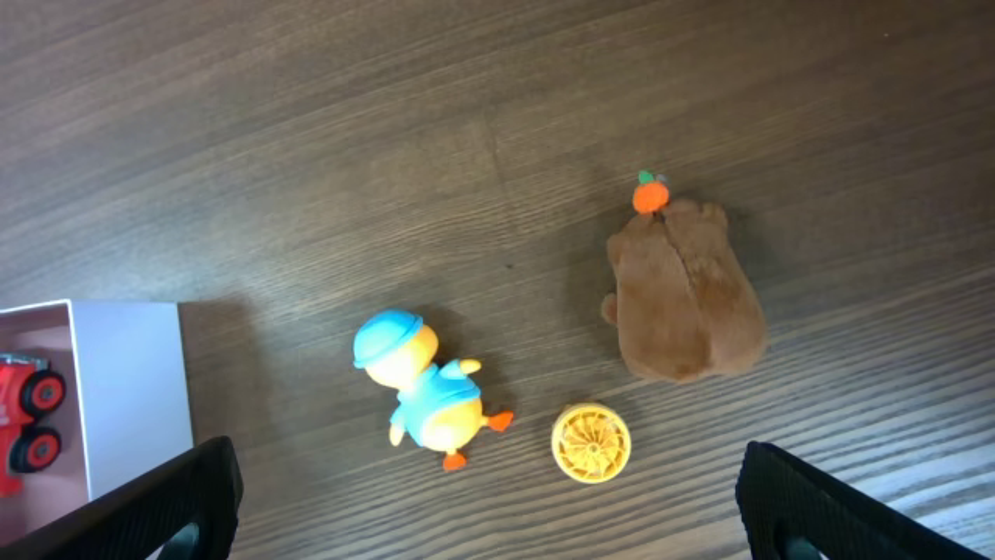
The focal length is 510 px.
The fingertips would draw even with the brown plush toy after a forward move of 171 millimeters.
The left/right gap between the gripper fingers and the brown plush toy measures 101 millimeters to the right.
